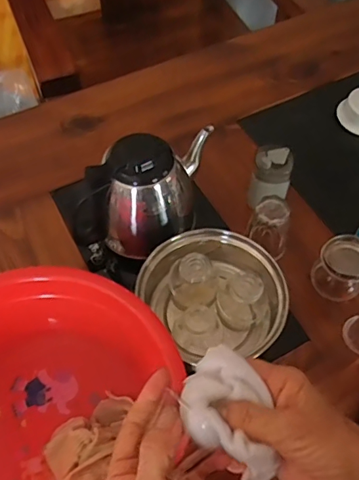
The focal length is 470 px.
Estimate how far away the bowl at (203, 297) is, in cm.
53.7
